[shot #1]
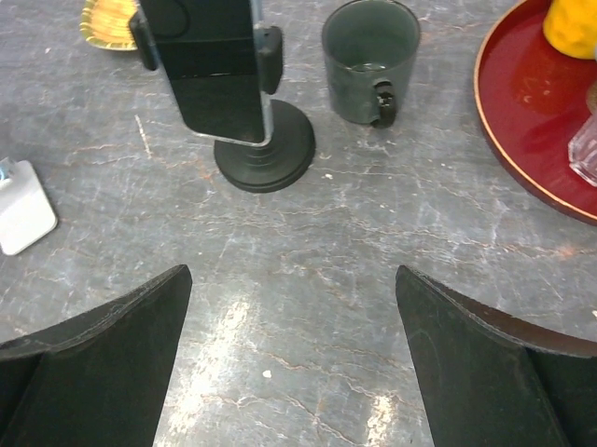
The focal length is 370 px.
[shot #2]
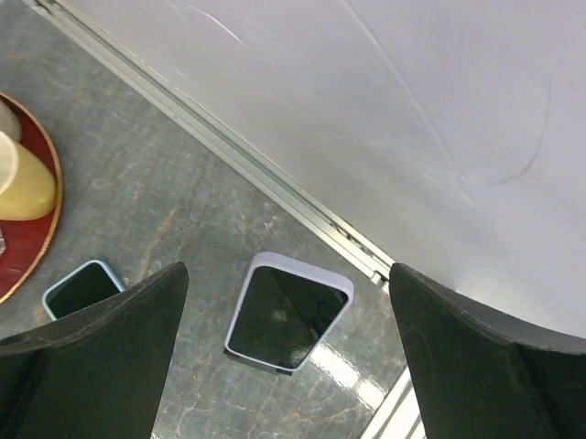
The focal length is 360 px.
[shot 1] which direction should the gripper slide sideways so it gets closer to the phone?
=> left
